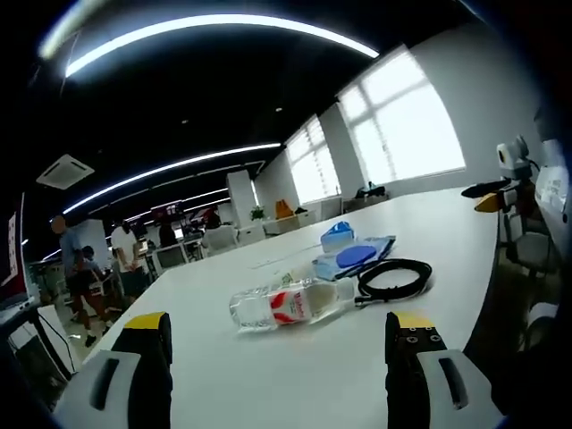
Looking at this photo, is the surface at (215, 198) farther from the camera than the surface at (157, 164)?
yes

How much distance separates the camera from the surface at (249, 172)?
approximately 5.6 m

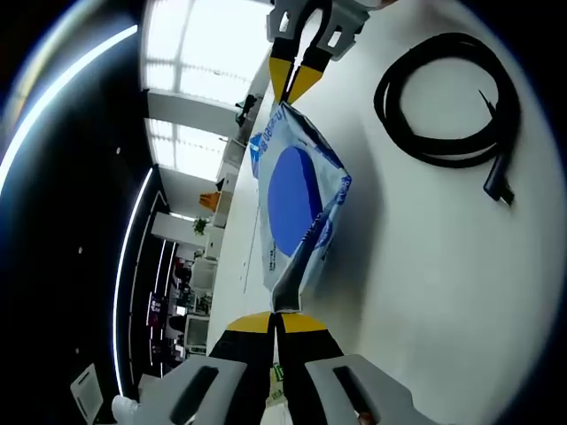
Looking at this photo, is the surface at (343, 211) farther from the camera than the surface at (325, 183)?
yes

How much distance separates the camera from the surface at (201, 230)?
approximately 3.4 m

